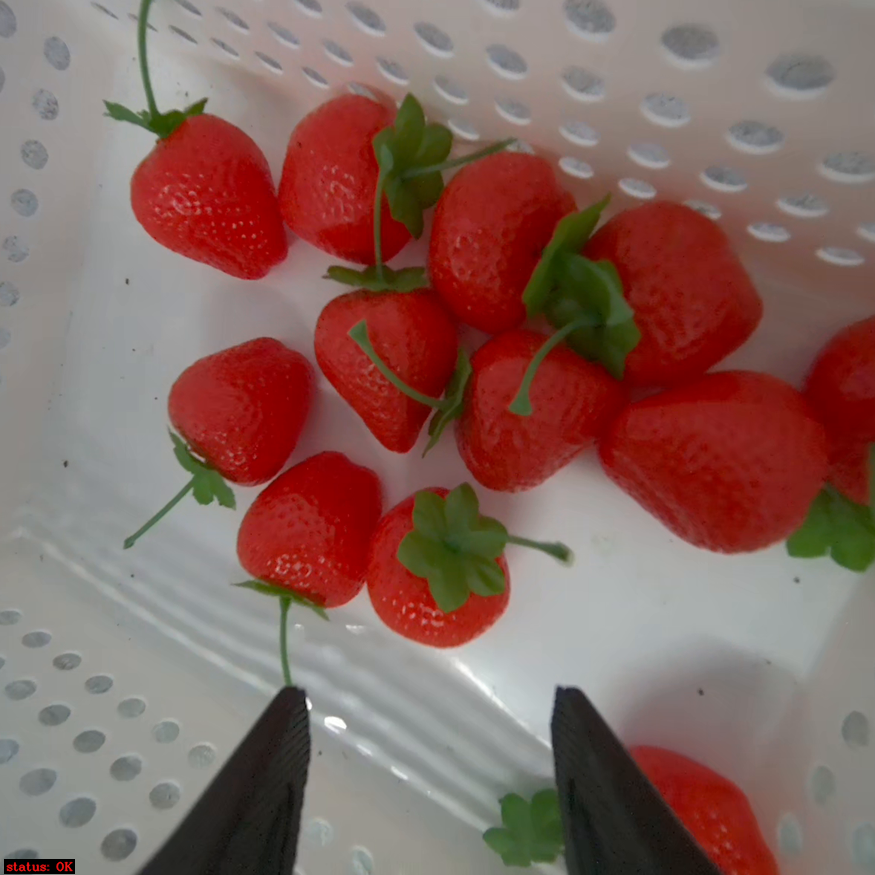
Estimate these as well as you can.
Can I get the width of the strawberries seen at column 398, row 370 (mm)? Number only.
35
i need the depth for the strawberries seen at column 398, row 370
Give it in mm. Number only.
127
